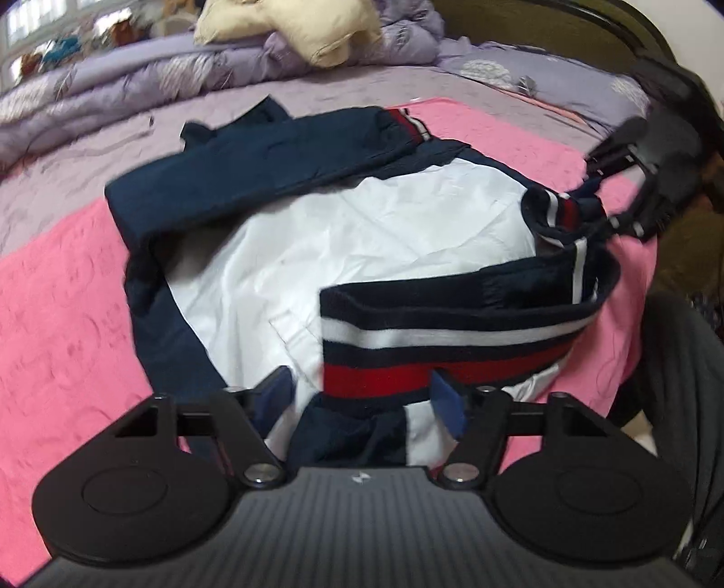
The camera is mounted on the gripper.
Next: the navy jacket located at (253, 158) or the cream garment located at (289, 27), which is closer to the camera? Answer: the navy jacket
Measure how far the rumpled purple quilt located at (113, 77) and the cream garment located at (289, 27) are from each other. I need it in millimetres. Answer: 491 mm
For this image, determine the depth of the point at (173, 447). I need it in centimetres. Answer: 6.1 cm
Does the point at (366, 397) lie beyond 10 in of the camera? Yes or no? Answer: no
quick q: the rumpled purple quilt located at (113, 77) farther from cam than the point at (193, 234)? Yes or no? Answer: yes
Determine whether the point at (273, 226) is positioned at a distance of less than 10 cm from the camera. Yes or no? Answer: no
